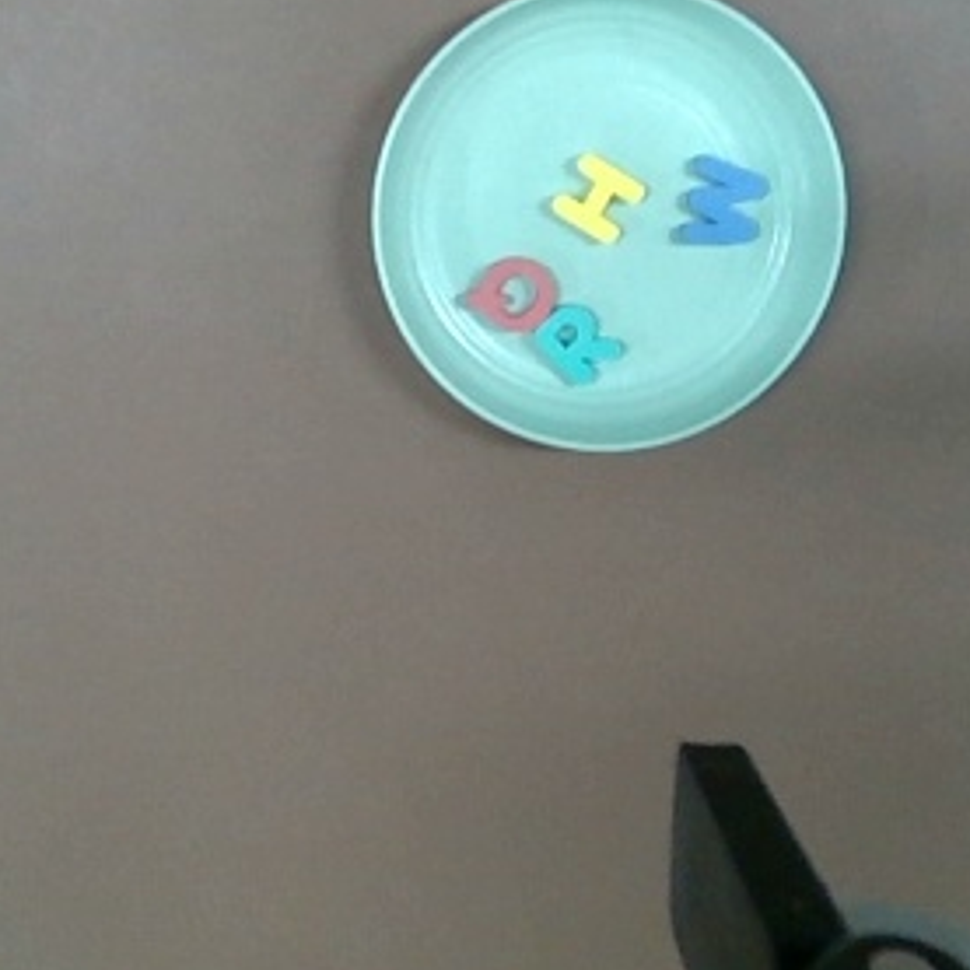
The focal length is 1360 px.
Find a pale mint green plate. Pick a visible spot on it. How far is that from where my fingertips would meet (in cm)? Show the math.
Where the fingertips would meet: at (279, 808), depth: about 16.4 cm
Pale mint green plate: at (639, 71), depth: about 58.4 cm
Ahead = object depth - fingertip depth = 58.4 - 16.4 = 42.0 cm
Right of the fingertips: about 12.8 cm
Down from the fingertips: about -15.8 cm
Straight-line distance = sqrt(ahead^2 + right^2 + down^2) = sqrt(42.0^2 + 12.8^2 + (-15.8)^2) = 46.7 cm
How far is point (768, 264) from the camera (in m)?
0.591
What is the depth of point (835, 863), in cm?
63.2
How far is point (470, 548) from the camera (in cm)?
61.5
